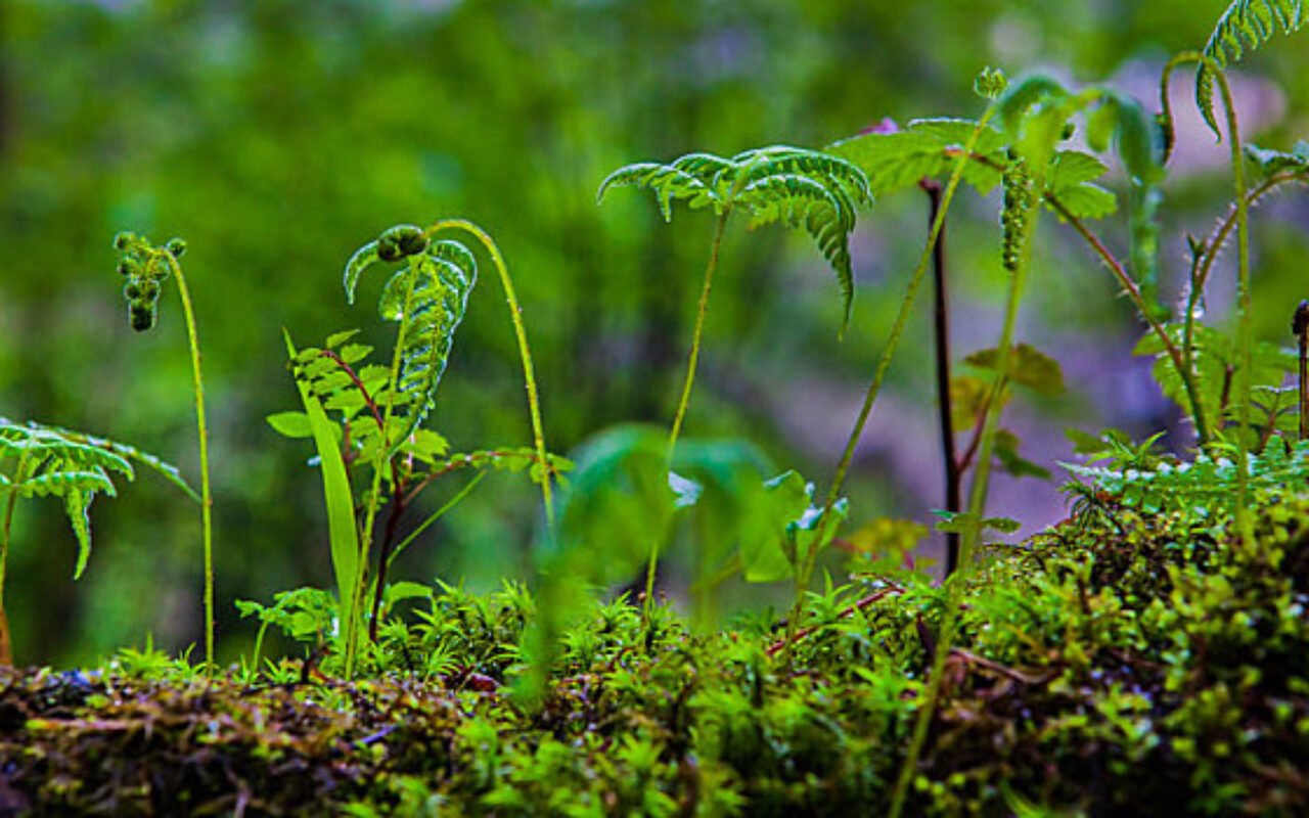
<question>gripper aperture needed for the green fern stem located at (882, 373) in inches?</question>
<answer>0.1 inches.</answer>
<question>How long is the green leaf located at (335, 503) in reality?
A. 2.8 inches
B. 2.0 inches</question>
<answer>A.</answer>
<question>Can you tell how far the green fern stem located at (882, 373) is from the camera?
A. 17.8 inches
B. 9.5 inches</question>
<answer>B.</answer>
<question>If you stretched a string from the small seedling located at (141, 318) straight to the fern leaflet located at (766, 195), how long would it be?
A. 3.0 inches
B. 1.7 inches
C. 0.9 inches
D. 5.4 inches</question>
<answer>D.</answer>
